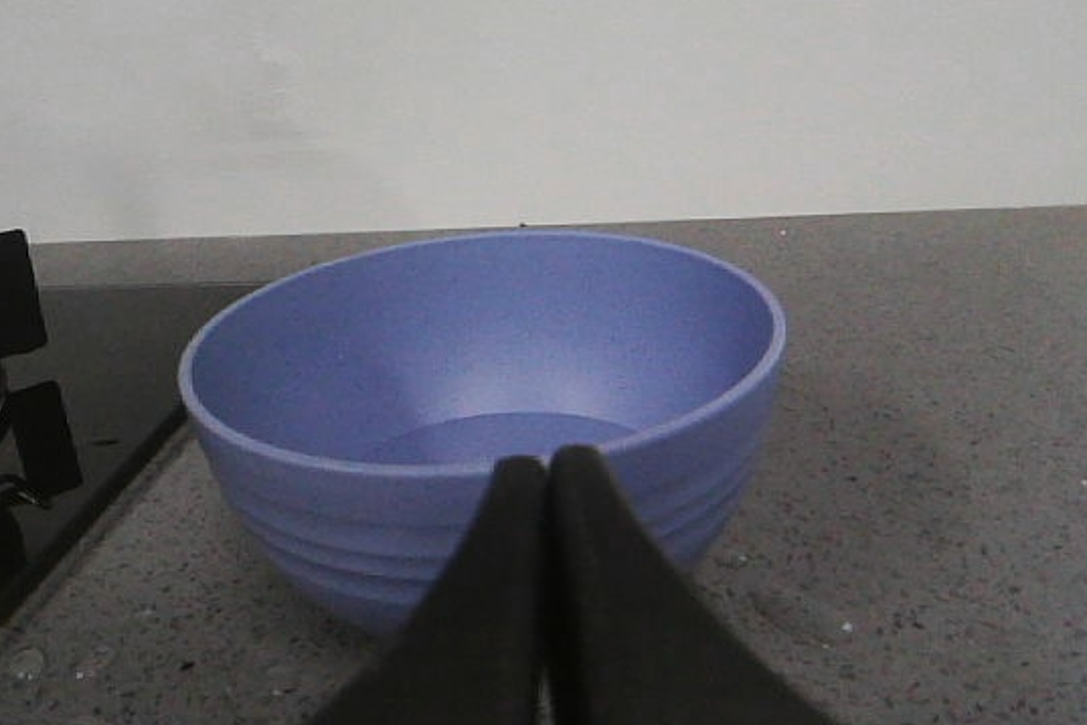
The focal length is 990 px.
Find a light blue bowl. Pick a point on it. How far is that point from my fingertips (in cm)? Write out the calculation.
Where the fingertips would meet: at (558, 525), depth ≈ 11.7 cm
Light blue bowl: at (357, 393), depth ≈ 30.8 cm
Ahead = object depth − fingertip depth = 30.8 − 11.7 = 19.1 cm
Right of the fingertips ≈ -6.1 cm
Down from the fingertips ≈ 1.1 cm
Straight-line distance = √(ahead² + right² + down²) = √(19.1² + (-6.1)² + 1.1²) = 20.1 cm
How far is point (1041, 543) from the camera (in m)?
0.274
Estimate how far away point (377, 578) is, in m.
0.201
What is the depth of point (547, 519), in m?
0.095
